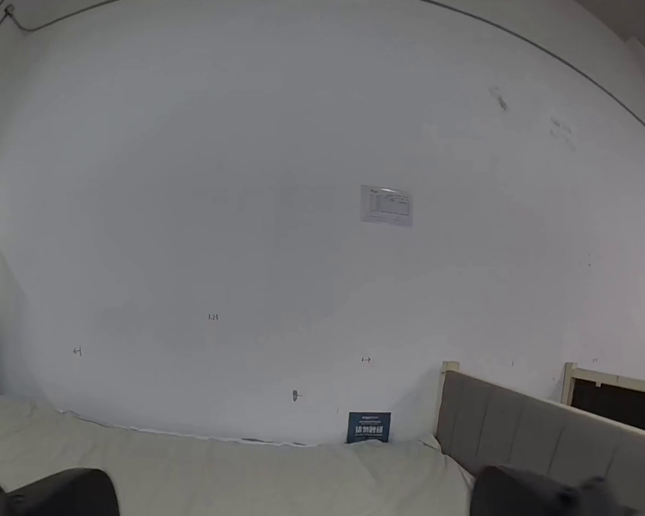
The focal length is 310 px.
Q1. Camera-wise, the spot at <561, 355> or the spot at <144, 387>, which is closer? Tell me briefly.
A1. It's the spot at <144, 387>.

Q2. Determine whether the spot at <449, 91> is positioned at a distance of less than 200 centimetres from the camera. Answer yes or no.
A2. Yes.

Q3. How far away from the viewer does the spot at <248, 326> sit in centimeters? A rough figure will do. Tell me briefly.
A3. I'd say 113 centimetres.

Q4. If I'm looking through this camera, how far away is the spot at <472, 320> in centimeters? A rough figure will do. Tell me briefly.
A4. The depth is 125 centimetres.

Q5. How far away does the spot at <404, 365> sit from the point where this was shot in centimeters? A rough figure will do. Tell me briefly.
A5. Its depth is about 117 centimetres.

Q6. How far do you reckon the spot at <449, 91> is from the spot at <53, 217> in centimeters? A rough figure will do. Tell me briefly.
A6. Close to 208 centimetres.

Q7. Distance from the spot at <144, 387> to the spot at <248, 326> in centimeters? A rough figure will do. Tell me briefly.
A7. About 50 centimetres.

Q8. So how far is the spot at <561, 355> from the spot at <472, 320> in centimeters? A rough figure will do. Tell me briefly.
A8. My estimate is 66 centimetres.

